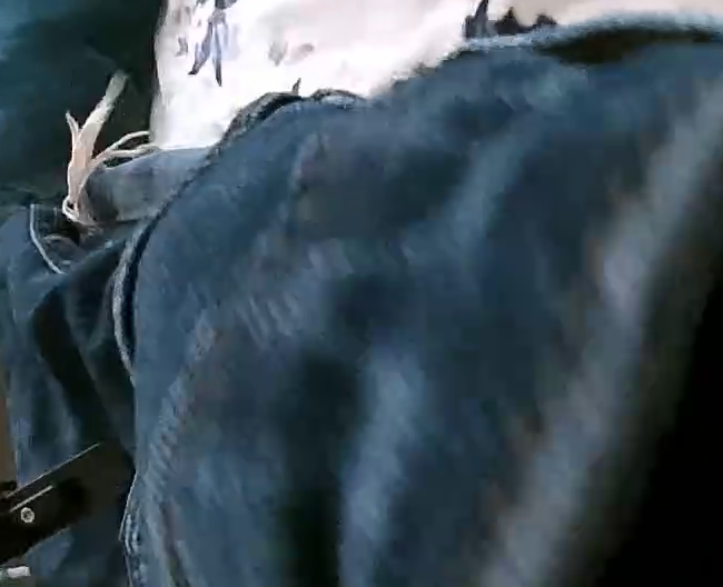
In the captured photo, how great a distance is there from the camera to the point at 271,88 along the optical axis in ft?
1.279

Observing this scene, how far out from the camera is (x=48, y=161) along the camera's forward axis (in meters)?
0.512

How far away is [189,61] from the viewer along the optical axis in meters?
0.484

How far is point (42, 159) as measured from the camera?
51.0cm

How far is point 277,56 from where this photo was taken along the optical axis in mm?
386

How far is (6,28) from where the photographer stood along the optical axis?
50.2 centimetres

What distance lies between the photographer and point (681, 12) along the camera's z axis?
19.5 centimetres

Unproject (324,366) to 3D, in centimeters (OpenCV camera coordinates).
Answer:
(-0.3, 0.6, 5.8)

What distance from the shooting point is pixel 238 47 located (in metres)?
0.426

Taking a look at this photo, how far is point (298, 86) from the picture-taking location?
36.7 cm
